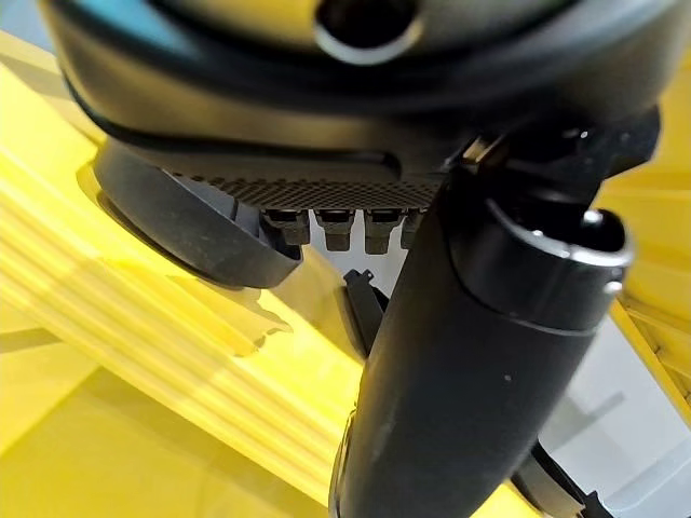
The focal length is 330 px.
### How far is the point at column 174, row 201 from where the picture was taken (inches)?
6.3 inches

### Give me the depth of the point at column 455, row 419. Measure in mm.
79 millimetres

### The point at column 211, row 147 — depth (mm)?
61 millimetres

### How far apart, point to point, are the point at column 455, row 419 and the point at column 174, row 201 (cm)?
15.5 centimetres

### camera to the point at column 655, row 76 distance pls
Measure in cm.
5.3 centimetres

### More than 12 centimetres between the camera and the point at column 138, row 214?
yes

